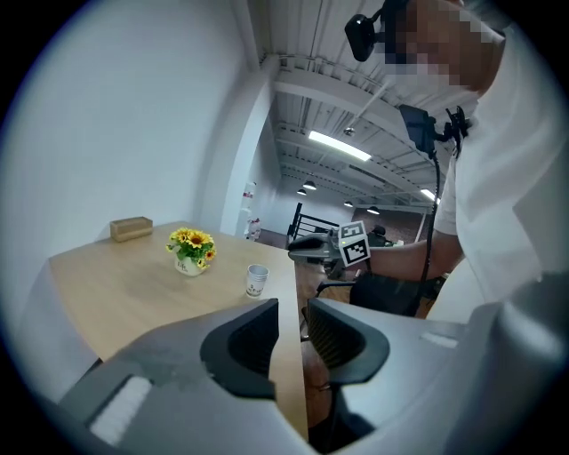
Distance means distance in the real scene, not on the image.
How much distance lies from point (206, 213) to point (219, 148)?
0.67 m

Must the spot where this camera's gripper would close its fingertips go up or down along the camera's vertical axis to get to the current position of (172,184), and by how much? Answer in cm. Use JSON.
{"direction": "up", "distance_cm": 38.1}

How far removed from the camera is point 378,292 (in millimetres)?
807

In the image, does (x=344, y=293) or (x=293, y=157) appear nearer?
(x=344, y=293)

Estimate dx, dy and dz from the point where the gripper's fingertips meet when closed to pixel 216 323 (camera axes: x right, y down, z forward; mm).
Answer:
(-48, 0, -48)

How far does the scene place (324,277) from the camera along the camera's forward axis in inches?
103.05

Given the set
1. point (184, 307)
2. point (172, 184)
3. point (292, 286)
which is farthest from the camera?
point (172, 184)

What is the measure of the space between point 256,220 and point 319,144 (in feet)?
7.83

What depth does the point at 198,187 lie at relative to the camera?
1.10m

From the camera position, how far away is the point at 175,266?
0.43 metres

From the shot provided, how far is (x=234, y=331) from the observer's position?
5.8 cm

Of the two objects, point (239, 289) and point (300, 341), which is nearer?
point (300, 341)

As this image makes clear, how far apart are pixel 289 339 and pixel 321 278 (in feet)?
8.05

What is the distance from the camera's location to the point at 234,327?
6.1cm

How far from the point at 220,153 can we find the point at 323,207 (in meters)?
3.74

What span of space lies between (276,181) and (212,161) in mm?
3234

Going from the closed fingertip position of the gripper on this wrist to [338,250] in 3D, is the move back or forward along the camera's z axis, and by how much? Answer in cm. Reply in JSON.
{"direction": "forward", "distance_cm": 18.4}

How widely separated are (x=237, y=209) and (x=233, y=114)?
1084 millimetres

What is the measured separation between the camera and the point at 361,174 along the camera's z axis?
350.5cm

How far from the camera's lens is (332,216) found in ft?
14.46

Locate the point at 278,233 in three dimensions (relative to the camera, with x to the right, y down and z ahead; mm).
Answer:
(-288, 134, 4616)

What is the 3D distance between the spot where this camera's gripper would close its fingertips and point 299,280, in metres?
2.35

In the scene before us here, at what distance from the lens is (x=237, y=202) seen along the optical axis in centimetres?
155.8

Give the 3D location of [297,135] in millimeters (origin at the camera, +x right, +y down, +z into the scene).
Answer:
(241, -2207, 2765)

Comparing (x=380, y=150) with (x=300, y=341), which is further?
(x=380, y=150)

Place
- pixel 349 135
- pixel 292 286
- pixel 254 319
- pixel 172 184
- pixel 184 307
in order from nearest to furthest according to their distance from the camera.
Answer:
pixel 254 319, pixel 184 307, pixel 292 286, pixel 172 184, pixel 349 135

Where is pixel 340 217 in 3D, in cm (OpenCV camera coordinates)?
(181.3, -41.7, 440.5)
